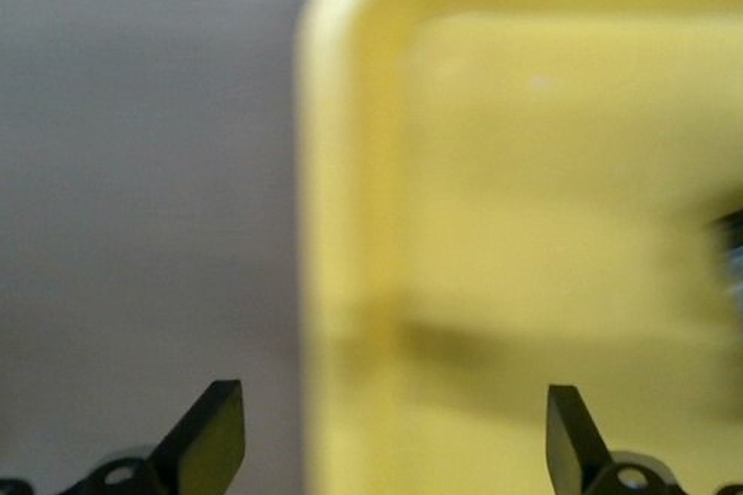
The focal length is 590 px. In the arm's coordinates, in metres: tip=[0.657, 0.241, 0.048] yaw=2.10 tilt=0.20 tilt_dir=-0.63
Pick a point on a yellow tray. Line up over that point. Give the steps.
Yellow tray: at (544, 93)
Going straight down, the gripper lands at: (432, 328)
Gap right in the picture ≈ 0.037 m
Gap up in the picture ≈ 0.084 m
Picture right, in the arm's axes = (cos(yaw), sin(yaw)) = (cos(2.10), sin(2.10)) = (-0.505, 0.863)
Picture up, in the arm's axes = (-sin(yaw), cos(yaw)) = (-0.863, -0.505)
Move = gap right × picture right + gap up × picture up = 0.037 × (-0.505, 0.863) + 0.084 × (-0.863, -0.505) = (-0.091, -0.010) m
Target = tip + move = (0.657, 0.241) + (-0.091, -0.010) = (0.566, 0.231) m
Length of the move = √((-0.091)² + (-0.010)²) = 0.092 m
Lined up before the move (within 0.02 m)? 0.092 ≥ 0.02, so no
